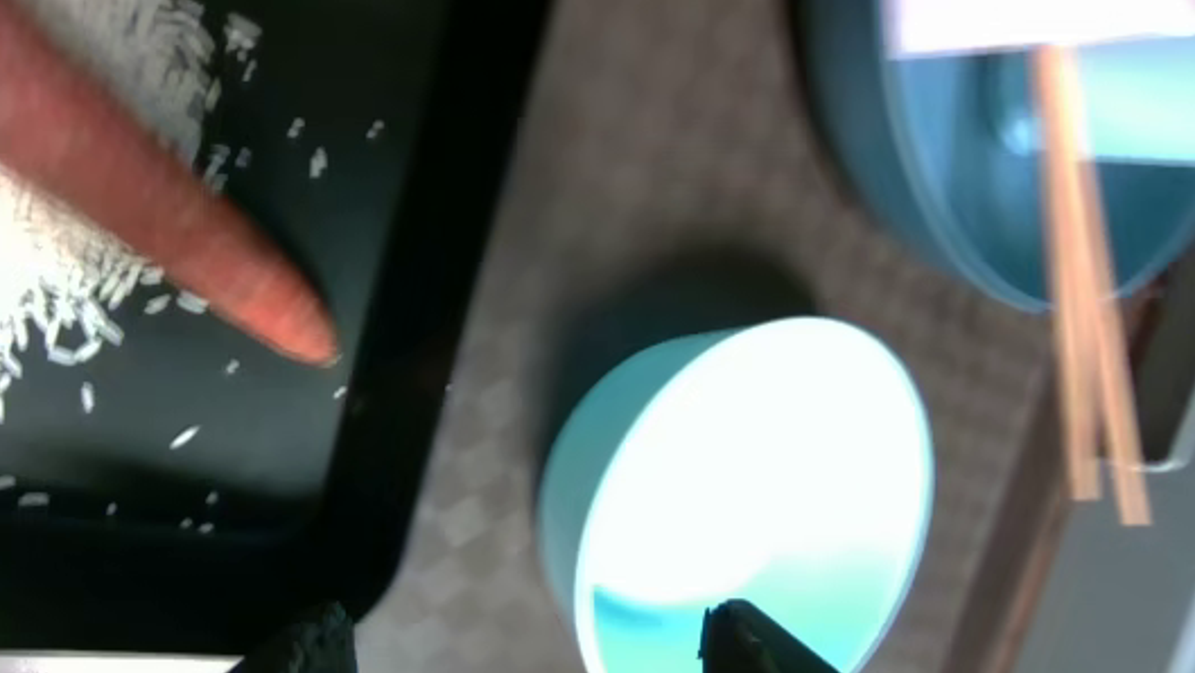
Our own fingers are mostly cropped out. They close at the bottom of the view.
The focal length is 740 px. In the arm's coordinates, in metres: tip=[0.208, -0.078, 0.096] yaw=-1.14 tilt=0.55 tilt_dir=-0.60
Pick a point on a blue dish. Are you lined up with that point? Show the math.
Blue dish: at (911, 186)
Where the gripper would land: (331, 447)
Error right in the picture ≈ 0.144 m
Error up in the picture ≈ 0.068 m
Picture right, in the arm's axes = (cos(yaw), sin(yaw)) = (cos(-1.14), sin(-1.14)) = (0.418, -0.909)
Picture up, in the arm's axes = (-sin(yaw), cos(yaw)) = (0.909, 0.418)
Move = error right × picture right + error up × picture up = 0.144 × (0.418, -0.909) + 0.068 × (0.909, 0.418) = (0.122, -0.102) m
Target = tip + move = (0.208, -0.078) + (0.122, -0.102) = (0.330, -0.180) m
Length of the move = √(0.122² + (-0.102)²) = 0.159 m
Lined up (within 0.02 m)? 0.159 ≥ 0.02, so no
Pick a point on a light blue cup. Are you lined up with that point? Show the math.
Light blue cup: at (739, 470)
Where the gripper would land: (331, 447)
Error right in the picture ≈ 0.133 m
Error up in the picture ≈ -0.022 m
Picture right, in the arm's axes = (cos(yaw), sin(yaw)) = (cos(-1.14), sin(-1.14)) = (0.418, -0.909)
Picture up, in the arm's axes = (-sin(yaw), cos(yaw)) = (0.909, 0.418)
Move = error right × picture right + error up × picture up = 0.133 × (0.418, -0.909) + (-0.022) × (0.909, 0.418) = (0.036, -0.130) m
Target = tip + move = (0.208, -0.078) + (0.036, -0.130) = (0.244, -0.208) m
Length of the move = √(0.036² + (-0.130)²) = 0.135 m
Lined up (within 0.02 m)? 0.135 ≥ 0.02, so no
